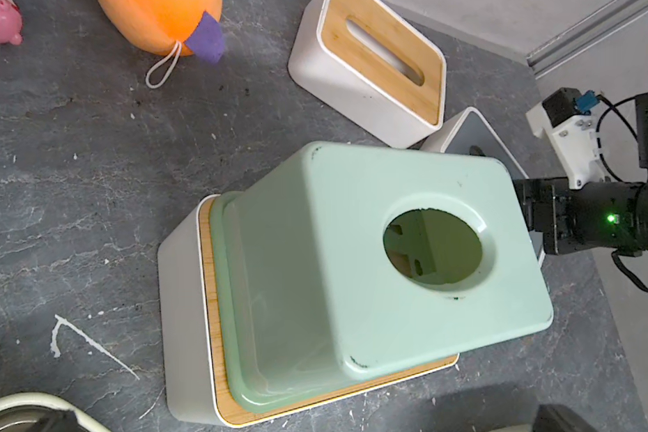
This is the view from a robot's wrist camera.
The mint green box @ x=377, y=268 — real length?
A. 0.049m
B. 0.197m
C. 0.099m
B. 0.197m
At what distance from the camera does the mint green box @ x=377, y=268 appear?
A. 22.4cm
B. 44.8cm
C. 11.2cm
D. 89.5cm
A. 22.4cm
